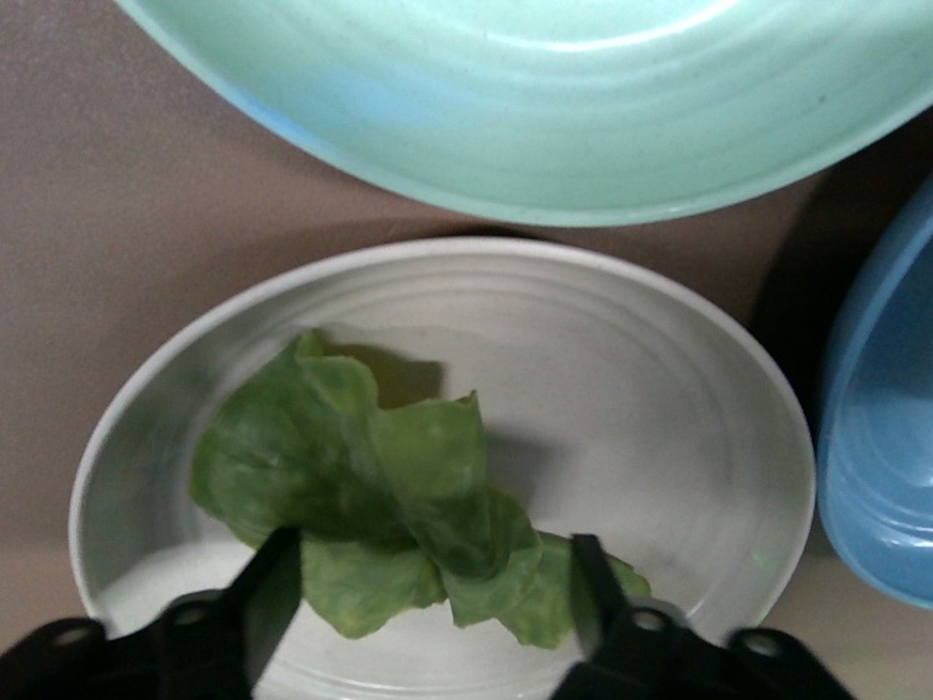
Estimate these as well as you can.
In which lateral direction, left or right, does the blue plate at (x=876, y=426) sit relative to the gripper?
right
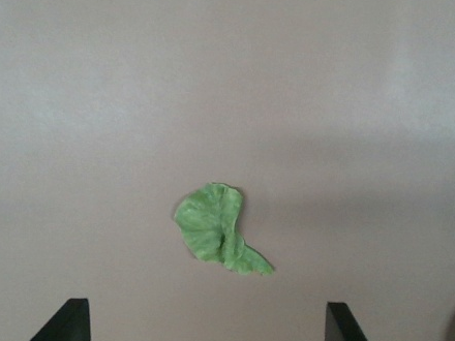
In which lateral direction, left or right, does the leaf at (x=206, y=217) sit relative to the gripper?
left
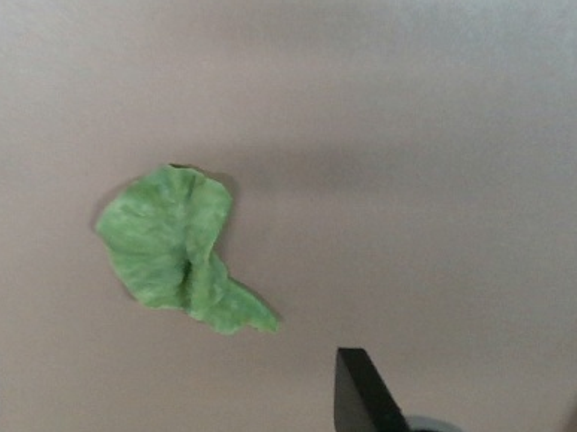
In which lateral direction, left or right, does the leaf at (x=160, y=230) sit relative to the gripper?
left
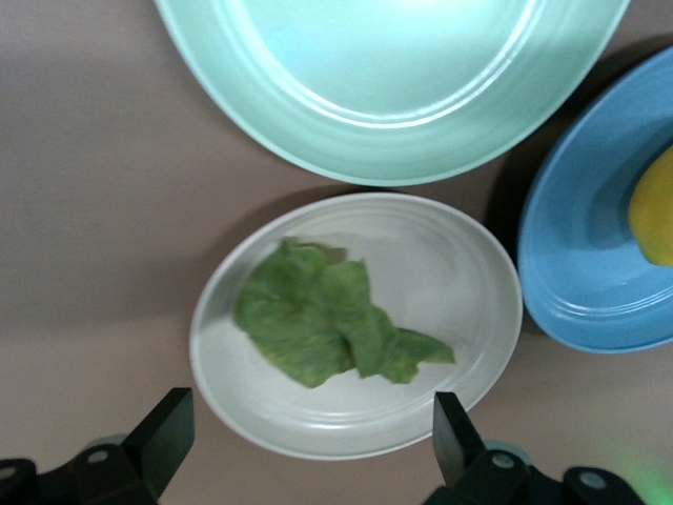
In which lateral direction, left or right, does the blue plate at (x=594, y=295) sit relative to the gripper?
right
